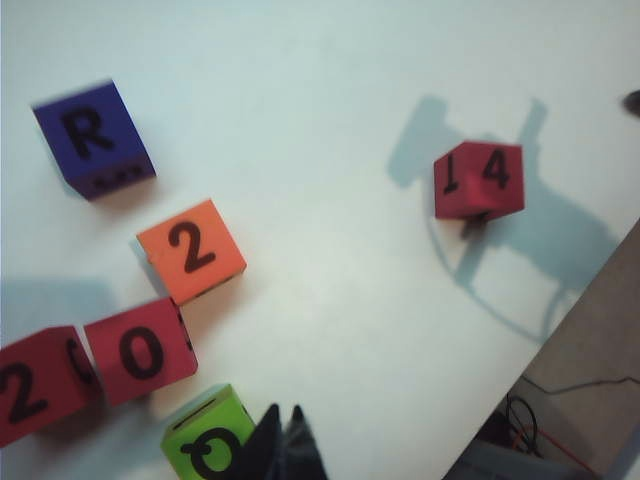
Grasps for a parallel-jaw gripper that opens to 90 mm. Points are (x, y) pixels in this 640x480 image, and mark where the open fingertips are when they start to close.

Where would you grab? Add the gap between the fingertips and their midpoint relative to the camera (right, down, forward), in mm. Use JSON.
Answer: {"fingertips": [[114, 249], [238, 303]], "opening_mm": 89, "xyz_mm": [-103, 25, 311]}

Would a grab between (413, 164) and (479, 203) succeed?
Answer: No

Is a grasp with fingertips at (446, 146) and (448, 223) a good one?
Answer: Yes

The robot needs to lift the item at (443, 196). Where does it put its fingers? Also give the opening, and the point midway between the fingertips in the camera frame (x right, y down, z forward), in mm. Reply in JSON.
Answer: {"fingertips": [[431, 203], [512, 217]], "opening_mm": 75, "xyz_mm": [119, -26, 376]}

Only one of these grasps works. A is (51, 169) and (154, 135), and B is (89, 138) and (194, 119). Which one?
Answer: A

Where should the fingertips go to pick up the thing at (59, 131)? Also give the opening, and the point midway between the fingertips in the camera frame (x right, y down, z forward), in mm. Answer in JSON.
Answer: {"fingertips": [[46, 166], [153, 128]], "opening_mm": 72, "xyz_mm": [-154, -64, 311]}

